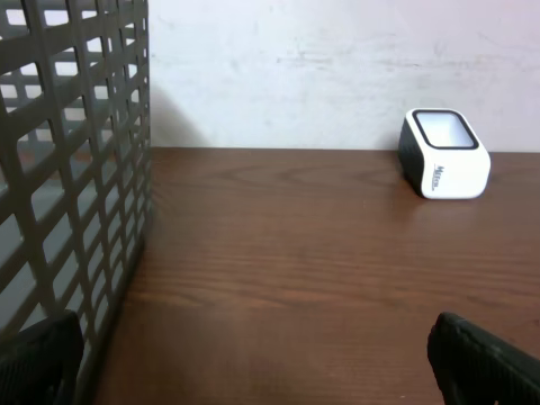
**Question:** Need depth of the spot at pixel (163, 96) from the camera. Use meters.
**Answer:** Around 0.542 m.

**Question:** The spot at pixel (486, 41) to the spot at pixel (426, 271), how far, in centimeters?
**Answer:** Around 38.1 cm.

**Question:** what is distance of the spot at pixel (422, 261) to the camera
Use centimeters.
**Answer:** Around 38.1 cm.

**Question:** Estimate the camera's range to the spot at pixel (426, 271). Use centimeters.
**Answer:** Around 37.0 cm.

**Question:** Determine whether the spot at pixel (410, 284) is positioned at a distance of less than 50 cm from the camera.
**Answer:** Yes.

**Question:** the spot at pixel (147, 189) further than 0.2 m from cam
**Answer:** Yes.

